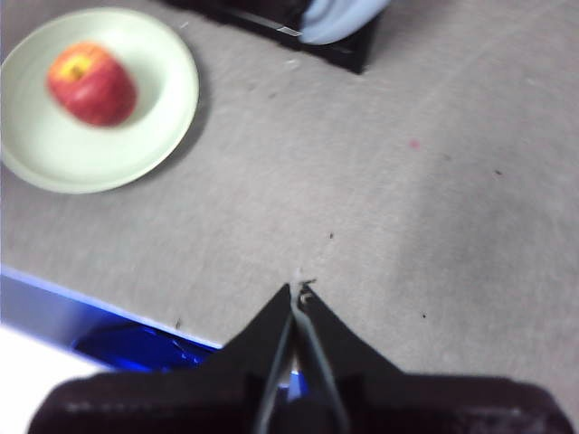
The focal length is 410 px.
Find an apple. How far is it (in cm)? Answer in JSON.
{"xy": [89, 83], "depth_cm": 35.6}
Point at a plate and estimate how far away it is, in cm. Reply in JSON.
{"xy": [57, 153], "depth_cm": 40.4}
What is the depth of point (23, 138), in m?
0.399
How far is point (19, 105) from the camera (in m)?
0.407
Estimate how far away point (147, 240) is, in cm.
38.7
